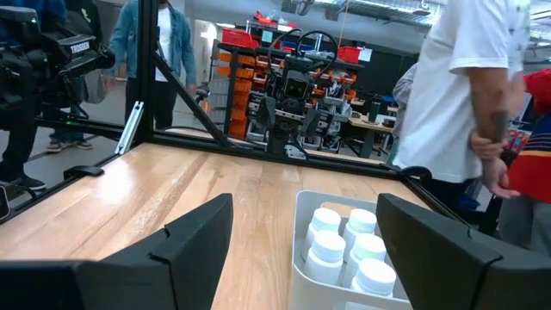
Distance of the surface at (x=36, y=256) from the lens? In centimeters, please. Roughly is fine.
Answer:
Approx. 31 cm
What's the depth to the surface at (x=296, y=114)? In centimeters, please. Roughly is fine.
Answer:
Approx. 61 cm
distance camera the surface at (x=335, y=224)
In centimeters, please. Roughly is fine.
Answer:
Approx. 35 cm
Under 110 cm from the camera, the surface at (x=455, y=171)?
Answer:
Yes
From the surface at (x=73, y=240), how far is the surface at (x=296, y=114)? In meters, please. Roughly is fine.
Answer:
Approx. 0.45 m
